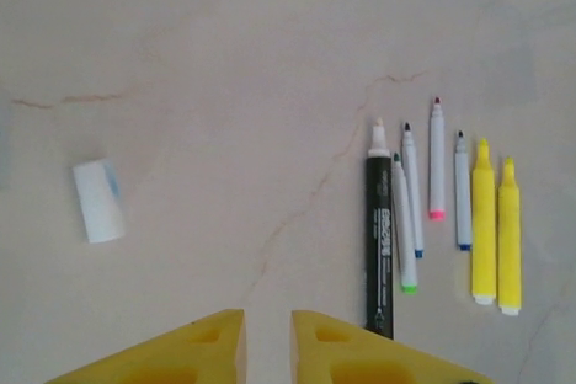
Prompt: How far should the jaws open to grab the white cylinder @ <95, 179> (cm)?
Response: approximately 1.5 cm

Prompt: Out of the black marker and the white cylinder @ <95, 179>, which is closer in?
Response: the white cylinder

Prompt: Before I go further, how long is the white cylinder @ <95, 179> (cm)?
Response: approximately 3.1 cm

